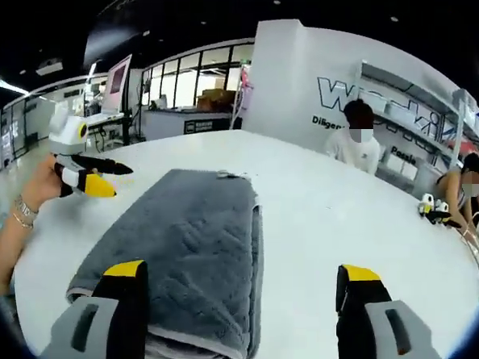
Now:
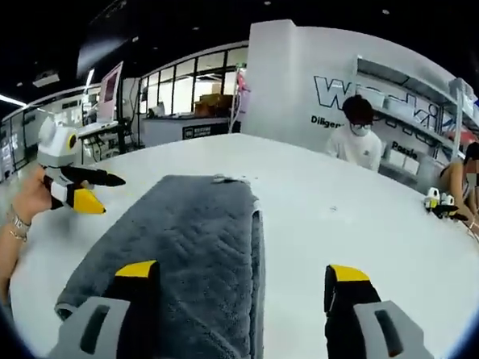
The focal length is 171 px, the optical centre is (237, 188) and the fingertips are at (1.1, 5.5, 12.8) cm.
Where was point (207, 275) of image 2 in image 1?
[213, 260]
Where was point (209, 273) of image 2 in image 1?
[215, 258]
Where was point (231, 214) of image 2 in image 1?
[234, 208]
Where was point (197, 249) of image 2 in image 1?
[204, 238]
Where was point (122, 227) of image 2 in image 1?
[132, 215]
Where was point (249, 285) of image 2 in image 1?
[249, 271]
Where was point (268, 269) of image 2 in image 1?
[266, 258]
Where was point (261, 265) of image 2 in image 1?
[260, 254]
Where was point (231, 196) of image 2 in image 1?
[233, 191]
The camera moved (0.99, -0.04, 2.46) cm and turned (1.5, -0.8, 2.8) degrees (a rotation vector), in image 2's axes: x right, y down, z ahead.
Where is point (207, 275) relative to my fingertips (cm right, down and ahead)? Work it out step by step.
Same point in image 1: (213, 260)
Lens distortion: too large to triangulate
Estimated depth ≈ 14.3 cm
Right of the camera ≈ -2.8 cm
Down from the camera ≈ 8.1 cm
From the fingertips = (right, down, depth) - fingertips = (-2.8, 8.1, 14.3) - (1.1, 5.5, 12.8) = (-3.9, 2.6, 1.5) cm
If I closed now, would that point be between the fingertips? no
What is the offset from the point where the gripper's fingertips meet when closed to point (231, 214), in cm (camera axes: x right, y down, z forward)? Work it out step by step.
Same point in image 1: (234, 208)
Lens distortion: small
With the camera's turn undone = (234, 208) rotated by (-1.5, 0.8, -2.8) degrees = (237, 213)
Parallax in x = 237 - 231 = 6 px, too small to triangulate
Estimated depth ≈ 23.7 cm
Right of the camera = (x - centre x) * depth / focal length = (231 - 237) * 23.7 / 171 = -0.8 cm
Down from the camera = (y - centre y) * depth / focal length = (214 - 188) * 23.7 / 171 = 3.6 cm
From the fingertips = (right, down, depth) - fingertips = (-0.8, 3.6, 23.7) - (1.1, 5.5, 12.8) = (-1.9, -1.9, 10.9) cm
If I closed now, would that point be between the fingertips? no
